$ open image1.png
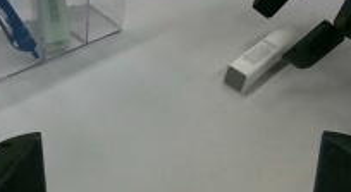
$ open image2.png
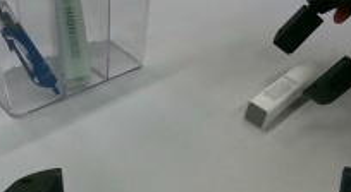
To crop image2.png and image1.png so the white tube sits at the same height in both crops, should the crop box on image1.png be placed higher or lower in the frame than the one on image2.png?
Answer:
Higher
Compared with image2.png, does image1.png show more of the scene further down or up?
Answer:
Down
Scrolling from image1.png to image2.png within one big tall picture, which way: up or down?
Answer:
Up
